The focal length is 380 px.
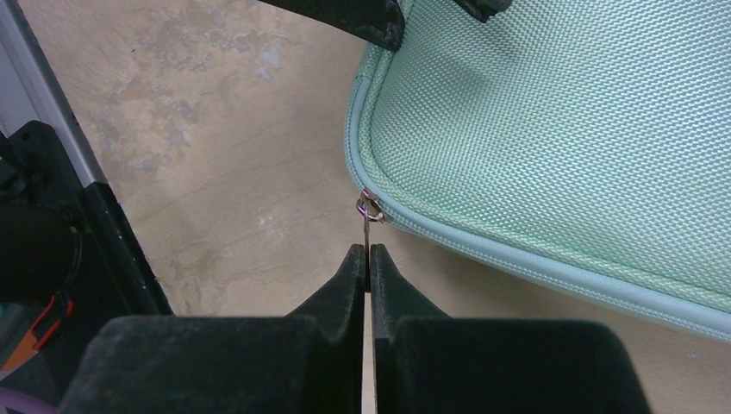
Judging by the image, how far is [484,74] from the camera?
131 mm

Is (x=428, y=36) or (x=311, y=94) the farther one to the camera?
(x=311, y=94)

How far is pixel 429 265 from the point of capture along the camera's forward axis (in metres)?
0.217

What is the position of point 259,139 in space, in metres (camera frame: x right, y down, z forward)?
(-0.076, -0.049, 0.249)

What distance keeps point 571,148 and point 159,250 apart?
0.254 meters

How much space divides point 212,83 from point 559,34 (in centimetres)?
22.3

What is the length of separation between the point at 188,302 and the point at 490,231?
0.682ft

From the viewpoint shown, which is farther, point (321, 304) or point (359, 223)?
point (359, 223)

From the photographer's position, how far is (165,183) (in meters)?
0.259

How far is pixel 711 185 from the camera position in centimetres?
11.4

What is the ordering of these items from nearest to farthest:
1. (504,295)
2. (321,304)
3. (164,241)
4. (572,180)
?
1. (321,304)
2. (572,180)
3. (504,295)
4. (164,241)

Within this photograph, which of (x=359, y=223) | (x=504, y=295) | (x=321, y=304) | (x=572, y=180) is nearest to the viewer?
(x=321, y=304)

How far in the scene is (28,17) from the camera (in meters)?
0.306

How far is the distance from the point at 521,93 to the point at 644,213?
0.179 feet

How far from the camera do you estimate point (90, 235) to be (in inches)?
9.88

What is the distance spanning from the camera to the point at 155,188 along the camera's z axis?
0.261m

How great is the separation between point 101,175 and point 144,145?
0.040m

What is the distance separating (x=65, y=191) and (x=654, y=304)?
33.9 centimetres

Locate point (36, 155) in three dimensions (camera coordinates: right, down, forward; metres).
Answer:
(-0.246, -0.042, 0.271)

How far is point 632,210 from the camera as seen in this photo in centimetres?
11.6

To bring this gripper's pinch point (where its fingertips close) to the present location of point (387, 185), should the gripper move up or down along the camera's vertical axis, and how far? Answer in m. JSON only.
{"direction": "up", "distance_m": 0.025}

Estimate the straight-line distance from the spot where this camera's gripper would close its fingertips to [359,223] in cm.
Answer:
7.9

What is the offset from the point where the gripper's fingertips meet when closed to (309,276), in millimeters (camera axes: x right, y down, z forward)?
(-37, 23, 81)

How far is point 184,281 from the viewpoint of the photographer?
24.8 centimetres

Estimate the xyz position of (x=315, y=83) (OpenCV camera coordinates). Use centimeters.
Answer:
(-3.7, -8.5, 24.5)

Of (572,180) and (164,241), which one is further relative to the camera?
(164,241)

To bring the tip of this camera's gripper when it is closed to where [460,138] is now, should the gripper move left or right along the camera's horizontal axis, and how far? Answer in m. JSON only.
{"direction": "right", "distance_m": 0.032}
